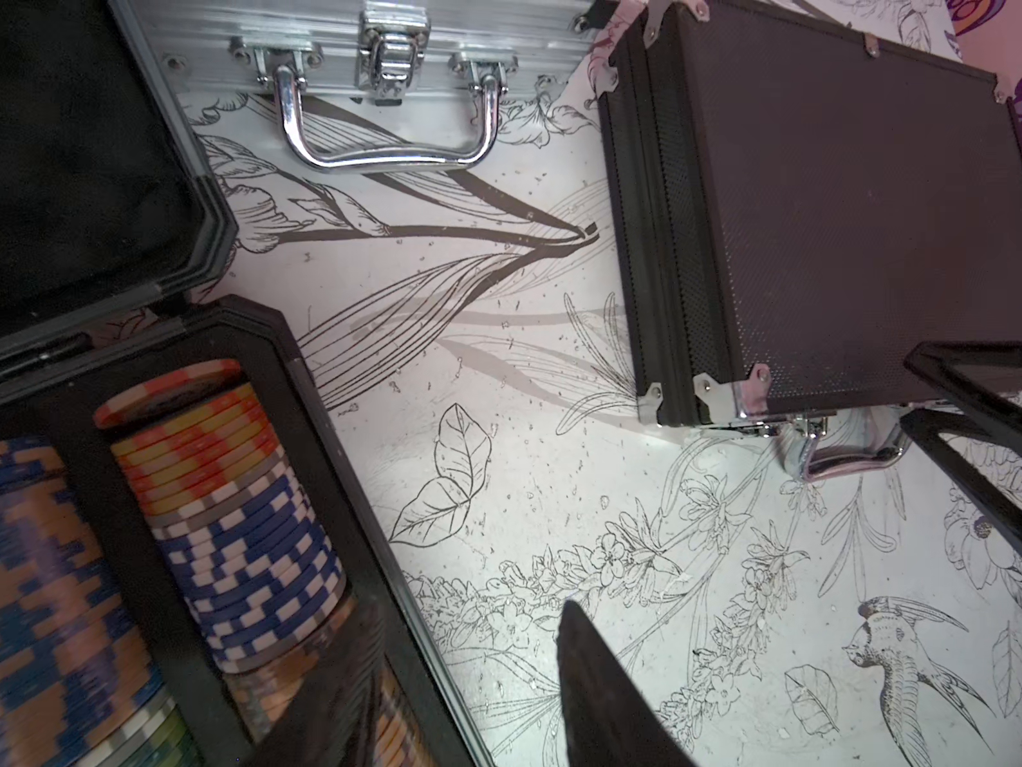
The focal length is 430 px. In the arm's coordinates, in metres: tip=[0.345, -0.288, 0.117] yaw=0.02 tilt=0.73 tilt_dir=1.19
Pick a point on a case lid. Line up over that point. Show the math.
Case lid: pixel (52, 213)
Spot straight below the gripper: (394, 546)
Gap right in the image ~ -0.111 m
Gap up in the image ~ 0.099 m
Image right, in the arm's axes = (cos(yaw), sin(yaw)) = (cos(0.02), sin(0.02)) = (1.000, 0.020)
Image up, in the arm's axes = (-sin(yaw), cos(yaw)) = (-0.020, 1.000)
Move = gap right * image right + gap up * image up = -0.111 * (1.000, 0.020) + 0.099 * (-0.020, 1.000) = (-0.113, 0.097) m
Target = tip + move = (0.345, -0.288) + (-0.113, 0.097) = (0.232, -0.191) m
Distance to move = sqrt((-0.113)**2 + 0.097**2) = 0.149 m
Lined up already (within 0.02 m)? 0.149 >= 0.02, so no
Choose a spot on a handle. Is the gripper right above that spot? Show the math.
Handle: pixel (396, 156)
Spot straight below the gripper: (394, 546)
Gap right in the image ~ -0.008 m
Gap up in the image ~ 0.170 m
Image right, in the arm's axes = (cos(yaw), sin(yaw)) = (cos(0.02), sin(0.02)) = (1.000, 0.020)
Image up, in the arm's axes = (-sin(yaw), cos(yaw)) = (-0.020, 1.000)
Move = gap right * image right + gap up * image up = -0.008 * (1.000, 0.020) + 0.170 * (-0.020, 1.000) = (-0.011, 0.170) m
Target = tip + move = (0.345, -0.288) + (-0.011, 0.170) = (0.334, -0.118) m
Distance to move = sqrt((-0.011)**2 + 0.170**2) = 0.170 m
Lined up (within 0.02 m)? 0.170 >= 0.02, so no
